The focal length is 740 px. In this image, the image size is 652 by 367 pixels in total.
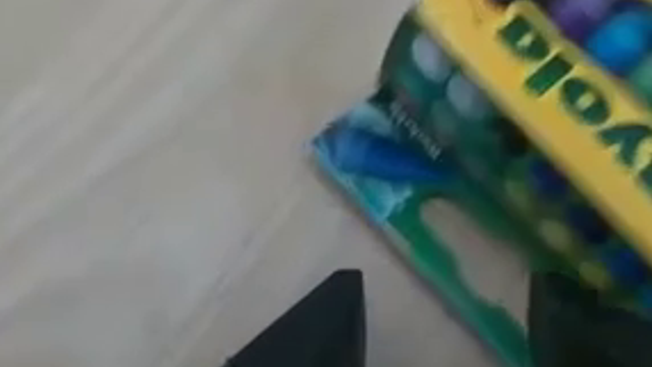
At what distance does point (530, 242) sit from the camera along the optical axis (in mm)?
120

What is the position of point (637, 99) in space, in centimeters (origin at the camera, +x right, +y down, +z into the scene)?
(4.6, -1.2, 10.4)

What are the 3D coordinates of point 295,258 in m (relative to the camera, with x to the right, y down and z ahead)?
(-0.005, 0.013, 0.125)

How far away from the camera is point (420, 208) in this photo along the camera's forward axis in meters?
0.13

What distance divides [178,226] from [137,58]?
0.106 ft

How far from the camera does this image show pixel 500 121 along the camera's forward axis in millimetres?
107

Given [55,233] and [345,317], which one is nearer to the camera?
[345,317]

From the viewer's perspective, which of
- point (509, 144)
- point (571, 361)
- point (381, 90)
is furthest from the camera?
point (381, 90)

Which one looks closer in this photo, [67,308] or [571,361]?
[571,361]

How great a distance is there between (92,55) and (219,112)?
25 mm

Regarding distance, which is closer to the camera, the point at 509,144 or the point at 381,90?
the point at 509,144

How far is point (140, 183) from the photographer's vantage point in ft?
0.42

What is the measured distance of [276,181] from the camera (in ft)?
0.42

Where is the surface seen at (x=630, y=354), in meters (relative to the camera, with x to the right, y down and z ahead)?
(0.032, 0.018, 0.075)

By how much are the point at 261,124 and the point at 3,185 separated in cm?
4.4

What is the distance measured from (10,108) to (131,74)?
0.02m

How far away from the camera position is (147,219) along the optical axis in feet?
0.41

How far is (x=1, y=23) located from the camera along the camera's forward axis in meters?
0.14

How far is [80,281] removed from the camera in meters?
0.12

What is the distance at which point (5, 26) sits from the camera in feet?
0.44

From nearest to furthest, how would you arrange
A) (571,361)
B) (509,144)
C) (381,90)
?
(571,361)
(509,144)
(381,90)

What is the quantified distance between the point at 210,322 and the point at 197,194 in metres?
0.02

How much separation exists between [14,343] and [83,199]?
0.081 feet
